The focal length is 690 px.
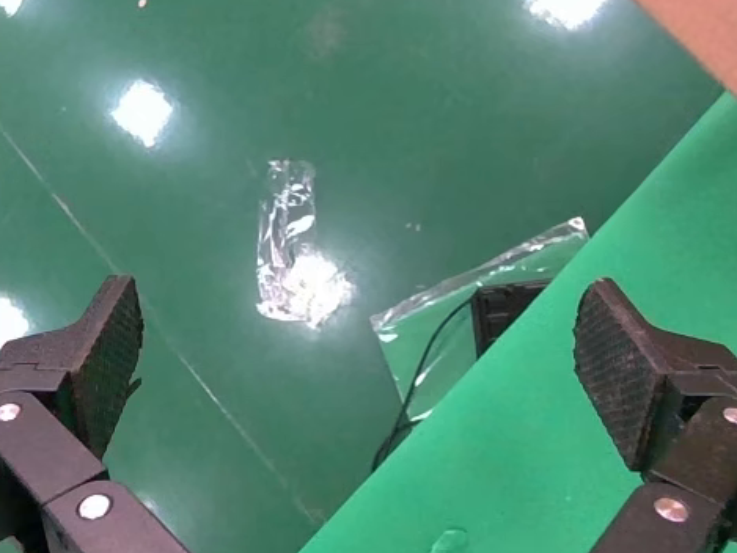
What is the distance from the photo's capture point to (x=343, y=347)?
363mm

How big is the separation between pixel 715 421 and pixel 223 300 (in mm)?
328

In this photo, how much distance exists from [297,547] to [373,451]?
0.069 meters

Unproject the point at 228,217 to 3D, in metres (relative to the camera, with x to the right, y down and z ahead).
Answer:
(-0.086, -0.036, 0.410)

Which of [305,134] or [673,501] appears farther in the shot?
[305,134]

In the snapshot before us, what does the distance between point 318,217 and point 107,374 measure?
25.5 cm

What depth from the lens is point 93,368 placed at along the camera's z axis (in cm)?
12.2

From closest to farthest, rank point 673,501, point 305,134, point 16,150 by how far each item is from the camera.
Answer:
point 673,501 → point 305,134 → point 16,150

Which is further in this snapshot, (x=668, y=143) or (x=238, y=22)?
(x=238, y=22)

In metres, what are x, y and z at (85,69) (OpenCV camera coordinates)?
(-0.211, -0.154, 0.490)

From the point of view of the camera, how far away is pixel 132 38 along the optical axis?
0.472 meters

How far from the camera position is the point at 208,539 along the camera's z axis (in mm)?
388

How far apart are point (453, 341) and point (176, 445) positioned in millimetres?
187

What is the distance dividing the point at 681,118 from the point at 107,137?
0.363 m

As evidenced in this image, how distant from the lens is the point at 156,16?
46.3cm

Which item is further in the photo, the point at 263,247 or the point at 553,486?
the point at 263,247

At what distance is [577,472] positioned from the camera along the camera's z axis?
29.8 centimetres

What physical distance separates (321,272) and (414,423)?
0.311 ft

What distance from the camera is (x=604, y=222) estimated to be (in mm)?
309

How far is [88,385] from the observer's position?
0.393 ft

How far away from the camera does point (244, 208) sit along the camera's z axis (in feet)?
1.331

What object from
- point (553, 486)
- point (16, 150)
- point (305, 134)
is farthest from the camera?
point (16, 150)

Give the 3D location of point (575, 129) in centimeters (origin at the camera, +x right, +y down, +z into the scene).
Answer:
(9.4, -6.7, 31.9)
